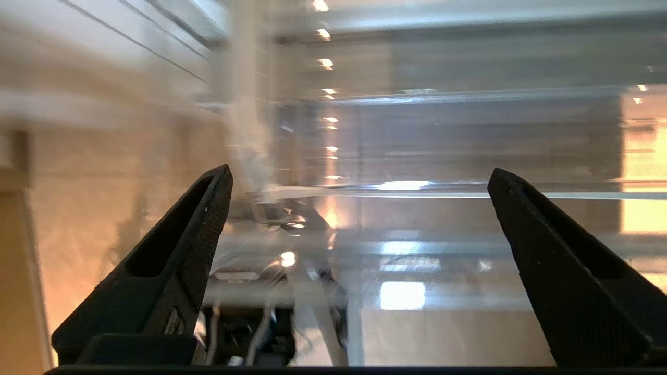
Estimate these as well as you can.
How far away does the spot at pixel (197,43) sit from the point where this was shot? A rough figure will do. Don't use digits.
three hundred forty-two millimetres
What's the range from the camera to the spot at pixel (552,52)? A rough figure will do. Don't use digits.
three hundred fifteen millimetres
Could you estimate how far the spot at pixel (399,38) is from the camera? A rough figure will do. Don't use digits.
three hundred thirty-seven millimetres
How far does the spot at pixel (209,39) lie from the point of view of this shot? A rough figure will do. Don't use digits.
three hundred thirty-eight millimetres
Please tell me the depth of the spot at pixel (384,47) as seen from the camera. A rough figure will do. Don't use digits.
three hundred forty-two millimetres
